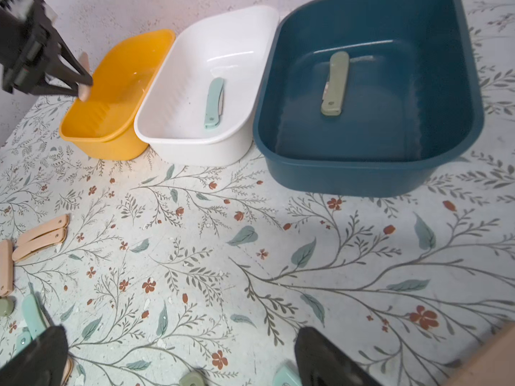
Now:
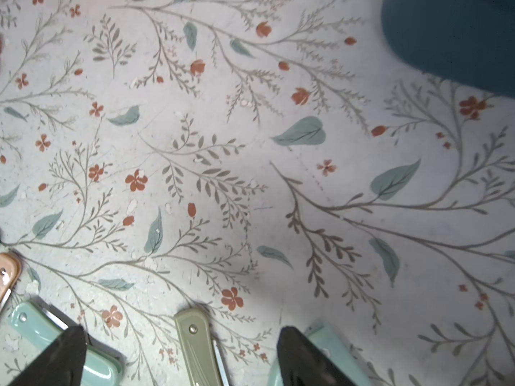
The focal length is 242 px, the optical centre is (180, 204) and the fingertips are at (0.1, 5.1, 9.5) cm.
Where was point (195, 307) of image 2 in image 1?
[194, 371]
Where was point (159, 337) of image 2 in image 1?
out of view
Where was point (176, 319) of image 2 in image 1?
[181, 383]
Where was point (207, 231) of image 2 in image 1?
[196, 311]
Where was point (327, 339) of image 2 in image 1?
[292, 377]
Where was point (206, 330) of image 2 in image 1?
out of view
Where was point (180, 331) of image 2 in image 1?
out of view
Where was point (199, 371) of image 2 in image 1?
out of view
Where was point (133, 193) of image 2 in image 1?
[147, 294]
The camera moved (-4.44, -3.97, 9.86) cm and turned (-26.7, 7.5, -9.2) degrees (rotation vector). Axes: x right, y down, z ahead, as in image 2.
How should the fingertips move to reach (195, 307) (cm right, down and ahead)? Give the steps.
Same point in image 1: (194, 371)
Lens distortion: small, but non-square pixels can throw off triangulation
Depth by eye ≈ 16.6 cm
Right of the camera ≈ 1.0 cm
Down from the camera ≈ 6.6 cm
From the fingertips = (right, down, depth) − fingertips = (1.0, 6.6, 16.6) − (0.1, 5.1, 9.5) = (0.9, 1.5, 7.1) cm
Between the fingers? no
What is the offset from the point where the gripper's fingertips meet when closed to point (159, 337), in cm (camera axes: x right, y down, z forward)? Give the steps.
Same point in image 1: out of view, so can't triangulate
Depth by eye ≈ 17.2 cm
Right of the camera ≈ -1.6 cm
Down from the camera ≈ 8.8 cm
From the fingertips = (right, down, depth) − fingertips = (-1.6, 8.8, 17.2) − (0.1, 5.1, 9.5) = (-1.7, 3.7, 7.7) cm
Between the fingers? no
